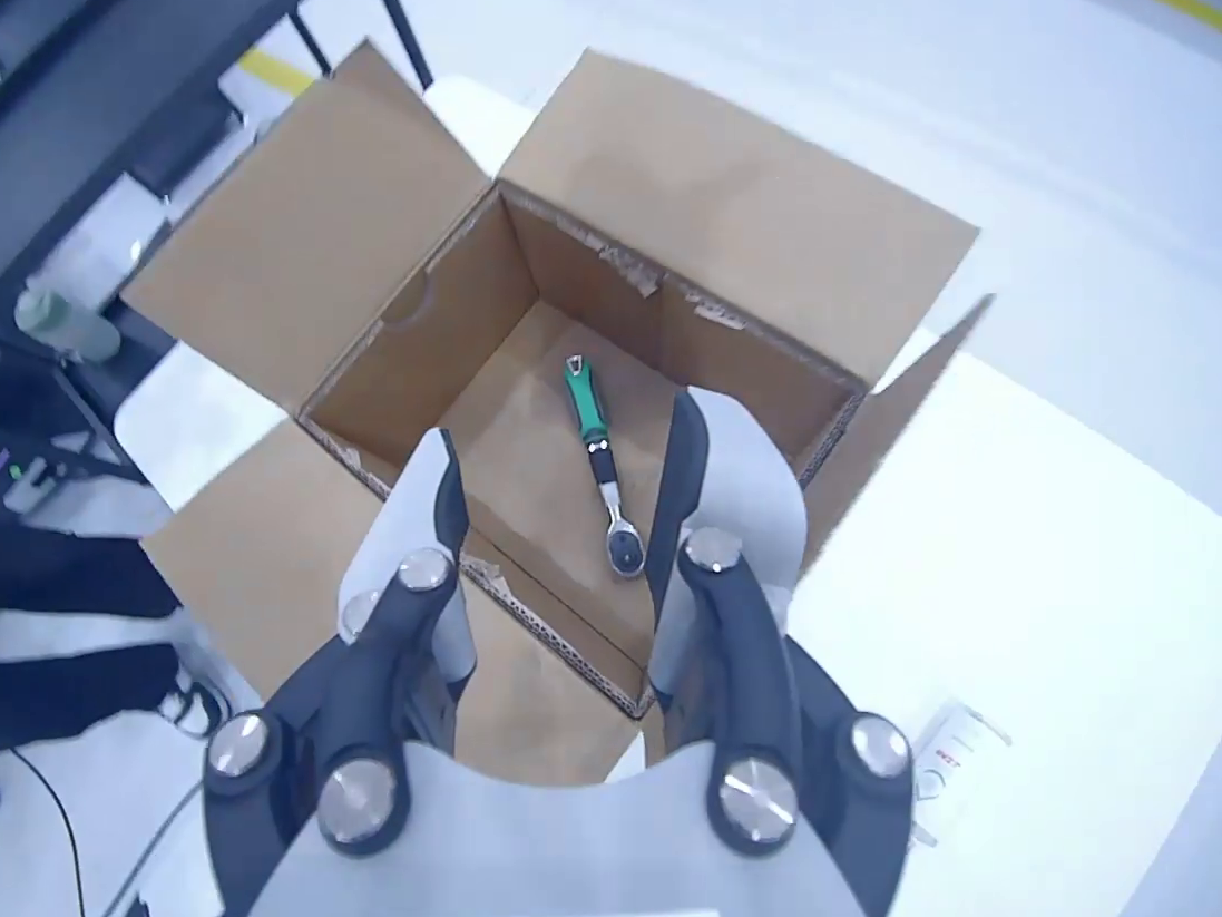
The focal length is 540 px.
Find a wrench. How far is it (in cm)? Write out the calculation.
Location: (603, 458)
Edge pixels: (577, 355), (632, 577)
Apparent size = √((632 - 577)² + (577 - 355)²) = 229 px
Actual size ≈ 20.0 cm
Depth = focal length × actual size / apparent size = 540 × 20.0 / 229 = 47.2 cm
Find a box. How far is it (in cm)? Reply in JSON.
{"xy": [733, 188], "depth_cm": 36.2}
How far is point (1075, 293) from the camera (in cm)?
119.8
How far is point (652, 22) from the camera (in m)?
1.70
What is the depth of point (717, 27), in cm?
165.6
